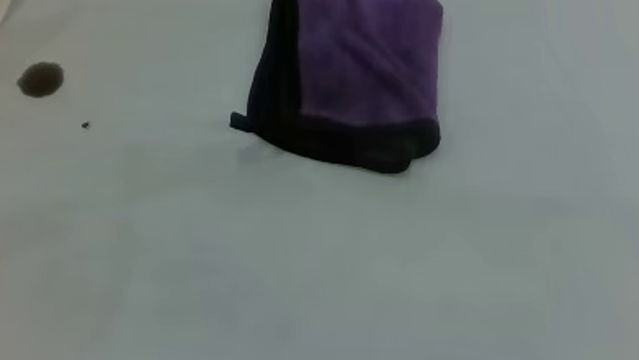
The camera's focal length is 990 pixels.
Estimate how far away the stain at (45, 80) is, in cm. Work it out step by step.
Physical size ≈ 2.6 cm
Edges: (18, 80), (62, 80)
Size in pixels = 62 - 18 = 44 px
Depth = focal length × physical size / size in pixels = 990 × 2.6 / 44 = 58.5 cm
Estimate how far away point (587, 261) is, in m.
0.535
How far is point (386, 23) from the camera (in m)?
0.606
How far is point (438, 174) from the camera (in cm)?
56.4
